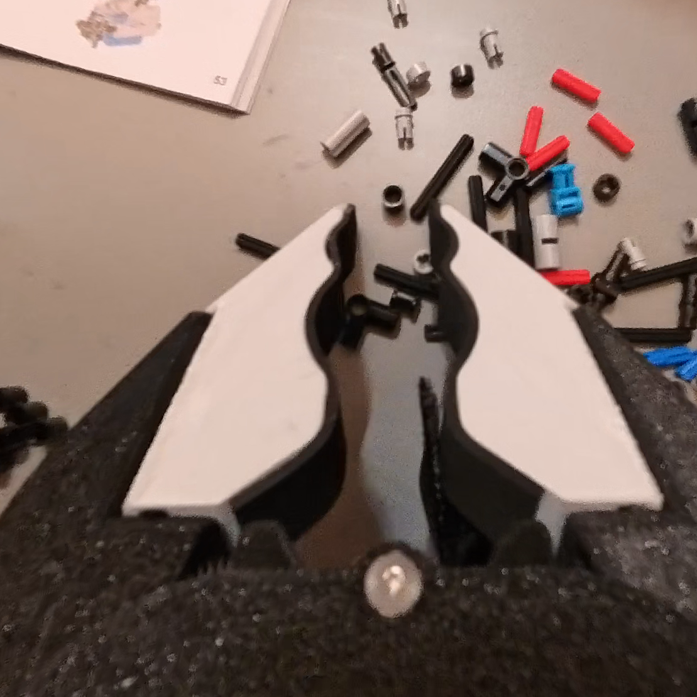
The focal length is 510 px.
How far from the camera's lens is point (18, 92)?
170 millimetres

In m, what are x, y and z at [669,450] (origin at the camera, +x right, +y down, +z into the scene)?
(0.044, 0.013, 0.068)

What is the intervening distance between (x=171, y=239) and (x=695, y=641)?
158 millimetres

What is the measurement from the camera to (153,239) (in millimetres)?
165

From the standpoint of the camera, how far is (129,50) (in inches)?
6.40

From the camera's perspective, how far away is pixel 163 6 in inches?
6.35

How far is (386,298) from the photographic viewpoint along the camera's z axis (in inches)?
6.12

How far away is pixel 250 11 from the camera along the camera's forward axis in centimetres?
15.7

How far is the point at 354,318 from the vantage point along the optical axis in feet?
0.49

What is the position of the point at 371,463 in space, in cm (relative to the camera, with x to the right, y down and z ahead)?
(0.8, 3.2, 15.7)

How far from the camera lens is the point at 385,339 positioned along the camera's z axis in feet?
0.51

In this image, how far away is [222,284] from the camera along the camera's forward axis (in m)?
0.16

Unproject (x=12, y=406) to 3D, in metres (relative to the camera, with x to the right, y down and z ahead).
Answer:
(-0.096, 0.014, 0.162)
